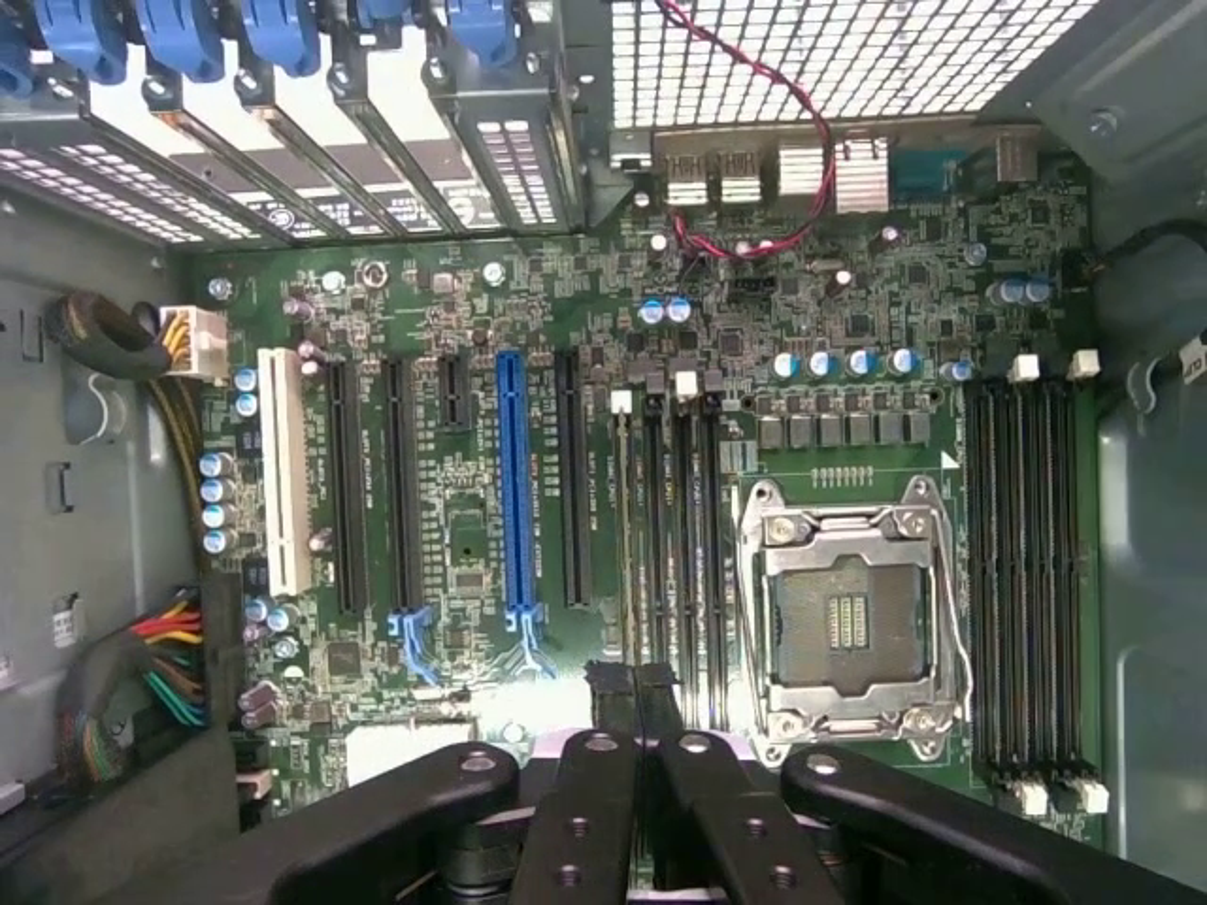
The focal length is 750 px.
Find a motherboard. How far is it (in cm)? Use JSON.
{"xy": [504, 462], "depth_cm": 25.9}
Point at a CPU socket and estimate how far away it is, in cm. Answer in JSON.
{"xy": [857, 655], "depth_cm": 26.4}
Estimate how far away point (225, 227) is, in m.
0.243
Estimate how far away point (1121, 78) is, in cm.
18.3
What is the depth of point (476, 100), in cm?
15.9
